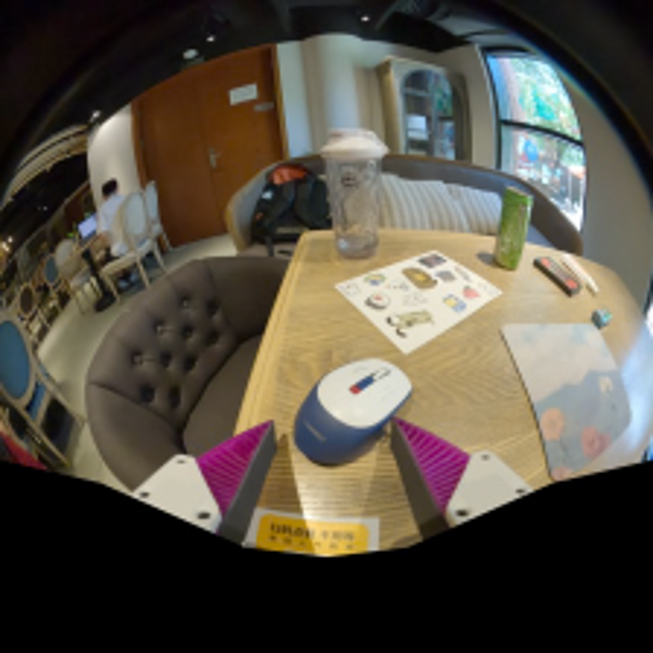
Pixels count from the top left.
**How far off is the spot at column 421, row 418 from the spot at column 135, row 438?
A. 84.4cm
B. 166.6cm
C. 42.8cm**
C

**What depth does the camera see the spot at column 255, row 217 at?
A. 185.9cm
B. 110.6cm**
B

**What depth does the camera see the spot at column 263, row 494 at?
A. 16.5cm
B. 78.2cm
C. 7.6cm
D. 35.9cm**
A

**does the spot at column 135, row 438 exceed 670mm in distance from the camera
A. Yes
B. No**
B

